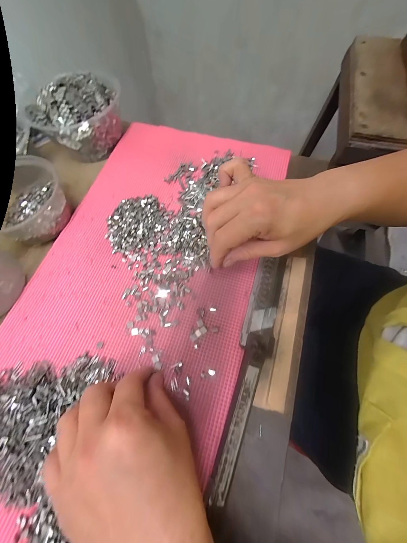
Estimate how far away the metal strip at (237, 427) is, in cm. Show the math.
Opposite edges: (255, 366), (214, 506)
True size ≈ 13.0 cm
Size in the image = √((255 − 214)² + (506 − 366)²) = 146 px
Focal length ≈ 210 px
Distance = focal length × true size / size in the image = 210 × 13.0 / 146 = 18.7 cm
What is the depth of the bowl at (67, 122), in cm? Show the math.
Opposite edges: (25, 116), (120, 116)
True size ≈ 15.0 cm
Size in the image = 120 − 25 = 95 px
Distance = focal length × true size / size in the image = 210 × 15.0 / 95 = 33.2 cm
